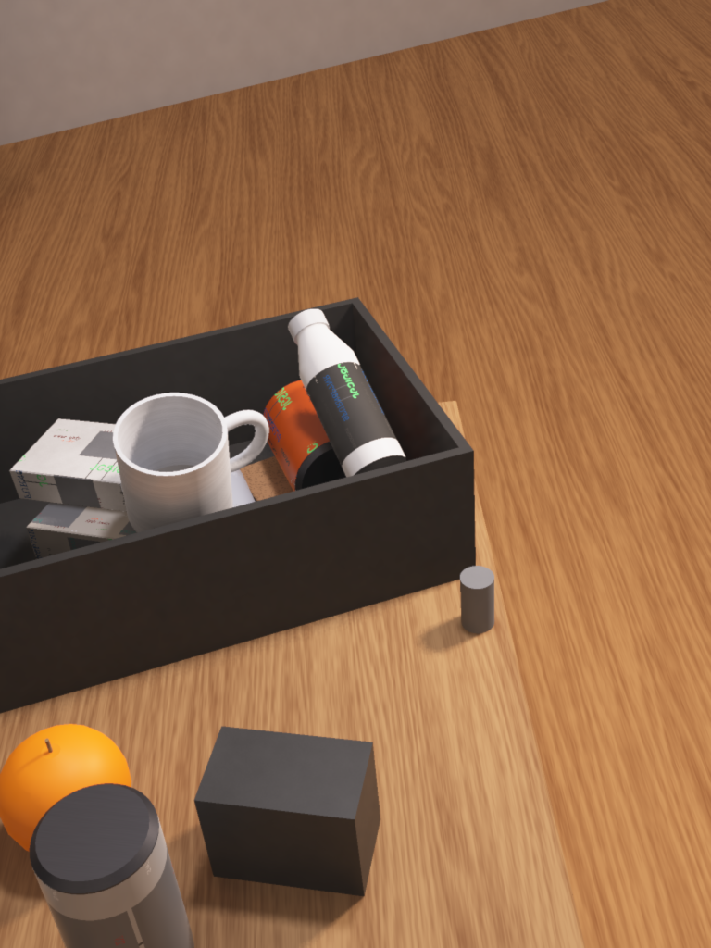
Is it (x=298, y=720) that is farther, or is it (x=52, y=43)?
(x=52, y=43)

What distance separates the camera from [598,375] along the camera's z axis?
7.349ft

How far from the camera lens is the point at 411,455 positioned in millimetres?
955

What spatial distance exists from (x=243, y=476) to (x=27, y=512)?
19.9 centimetres

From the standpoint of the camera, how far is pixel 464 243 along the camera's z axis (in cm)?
275.5

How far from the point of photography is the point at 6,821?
0.68m

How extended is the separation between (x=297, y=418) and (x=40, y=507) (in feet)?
0.85

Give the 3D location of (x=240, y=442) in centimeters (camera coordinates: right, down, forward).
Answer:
(-10.7, -2.9, 105.8)

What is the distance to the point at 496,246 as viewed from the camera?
107.44 inches

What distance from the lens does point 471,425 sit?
2.14 m

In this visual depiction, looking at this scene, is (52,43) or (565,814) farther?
(52,43)

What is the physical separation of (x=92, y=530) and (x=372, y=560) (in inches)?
8.24

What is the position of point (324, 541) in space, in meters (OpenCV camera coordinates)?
(-0.022, 0.049, 0.822)

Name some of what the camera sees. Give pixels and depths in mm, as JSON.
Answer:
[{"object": "can", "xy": [108, 871], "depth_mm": 559}, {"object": "cylinder", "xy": [477, 599], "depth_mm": 820}]

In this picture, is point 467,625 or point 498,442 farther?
point 498,442

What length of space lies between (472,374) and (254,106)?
1799 millimetres

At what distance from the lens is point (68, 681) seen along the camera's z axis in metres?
0.82

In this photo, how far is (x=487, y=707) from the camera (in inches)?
30.83
